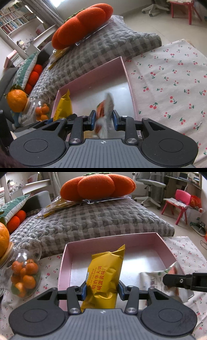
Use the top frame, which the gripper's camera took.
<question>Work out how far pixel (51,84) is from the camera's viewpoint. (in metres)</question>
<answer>0.378 m</answer>
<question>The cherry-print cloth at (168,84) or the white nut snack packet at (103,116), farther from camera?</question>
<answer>The cherry-print cloth</answer>
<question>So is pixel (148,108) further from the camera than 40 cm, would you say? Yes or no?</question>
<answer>No</answer>
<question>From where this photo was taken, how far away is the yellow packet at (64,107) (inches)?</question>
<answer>7.9 in</answer>
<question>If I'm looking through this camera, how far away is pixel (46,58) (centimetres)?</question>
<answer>70.2 cm</answer>
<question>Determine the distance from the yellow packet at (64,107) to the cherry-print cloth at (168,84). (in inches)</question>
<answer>9.2 in</answer>
